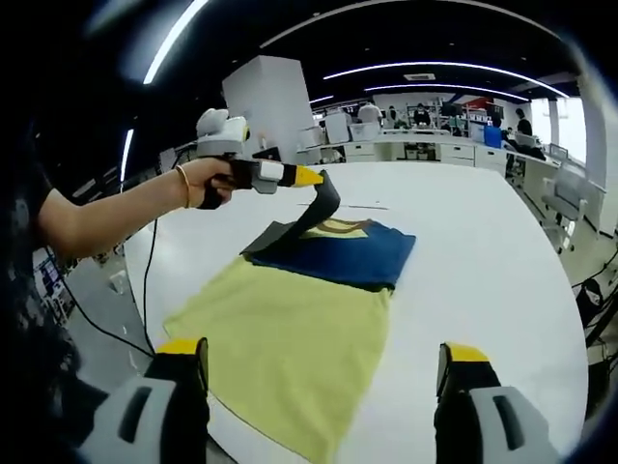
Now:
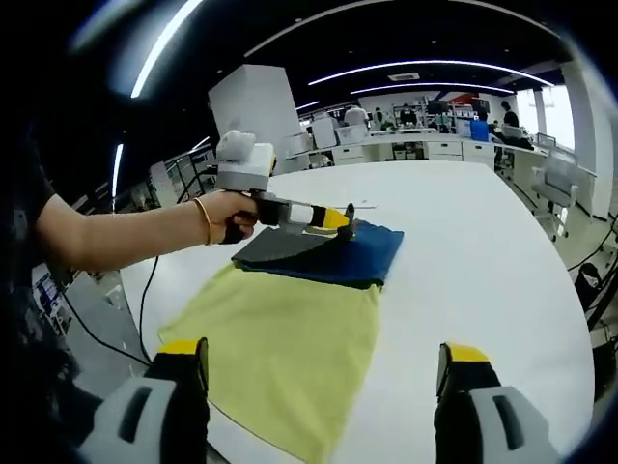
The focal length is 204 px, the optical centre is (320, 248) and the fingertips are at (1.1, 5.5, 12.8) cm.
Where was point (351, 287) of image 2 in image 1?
[362, 289]
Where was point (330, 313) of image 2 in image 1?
[339, 313]
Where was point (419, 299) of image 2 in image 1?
[428, 305]
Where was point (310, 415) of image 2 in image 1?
[315, 413]
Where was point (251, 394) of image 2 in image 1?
[256, 391]
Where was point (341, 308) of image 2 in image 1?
[350, 309]
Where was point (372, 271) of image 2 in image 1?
[383, 274]
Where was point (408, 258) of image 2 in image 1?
[419, 263]
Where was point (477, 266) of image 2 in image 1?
[485, 275]
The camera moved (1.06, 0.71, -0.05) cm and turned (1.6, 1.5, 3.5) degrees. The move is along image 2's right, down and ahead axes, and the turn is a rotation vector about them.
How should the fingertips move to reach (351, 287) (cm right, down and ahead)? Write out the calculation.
In image 1: (362, 289)
Lens distortion: small
With the camera's turn undone = (362, 289) rotated by (-1.6, -1.5, -3.5) degrees = (359, 292)
Shift in x = 359 − 351 = 8 px, too small to triangulate
Estimated depth ≈ 29.3 cm
Right of the camera ≈ 4.6 cm
Down from the camera ≈ 5.7 cm
Offset = (right, down, depth) − fingertips = (4.6, 5.7, 29.3) − (1.1, 5.5, 12.8) = (3.5, 0.2, 16.5) cm
Between the fingers? no
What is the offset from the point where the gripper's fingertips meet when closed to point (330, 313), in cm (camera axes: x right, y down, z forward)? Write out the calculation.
In image 1: (339, 313)
Lens distortion: small
With the camera's turn undone = (339, 313) rotated by (-1.6, -1.5, -3.5) degrees = (338, 318)
Shift in x = 338 − 330 = 8 px, too small to triangulate
Estimated depth ≈ 25.5 cm
Right of the camera ≈ 1.3 cm
Down from the camera ≈ 8.4 cm
Offset = (right, down, depth) − fingertips = (1.3, 8.4, 25.5) − (1.1, 5.5, 12.8) = (0.2, 2.9, 12.7) cm
Between the fingers? no
